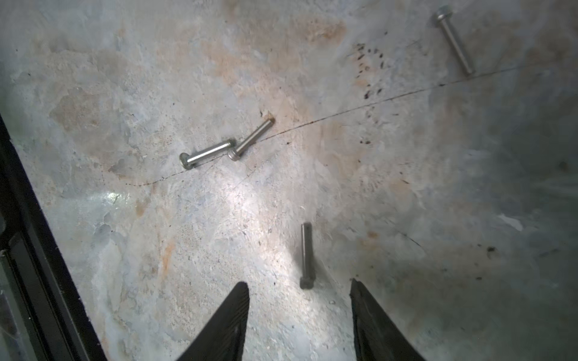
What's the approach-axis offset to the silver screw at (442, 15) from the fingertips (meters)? 0.078 m
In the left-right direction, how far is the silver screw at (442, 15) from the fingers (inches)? right: 3.3 in
